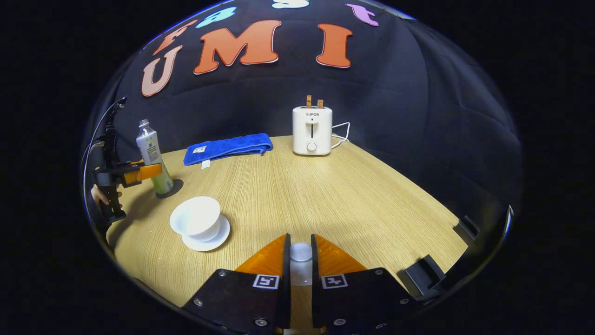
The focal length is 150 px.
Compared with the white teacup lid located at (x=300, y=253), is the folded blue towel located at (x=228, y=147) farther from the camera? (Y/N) Y
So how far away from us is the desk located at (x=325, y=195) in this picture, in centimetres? about 28.9 cm
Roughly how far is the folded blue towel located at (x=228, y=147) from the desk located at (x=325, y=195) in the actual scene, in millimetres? about 403 mm
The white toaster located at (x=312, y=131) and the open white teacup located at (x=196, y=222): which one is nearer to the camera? the open white teacup
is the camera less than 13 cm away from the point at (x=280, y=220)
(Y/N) N
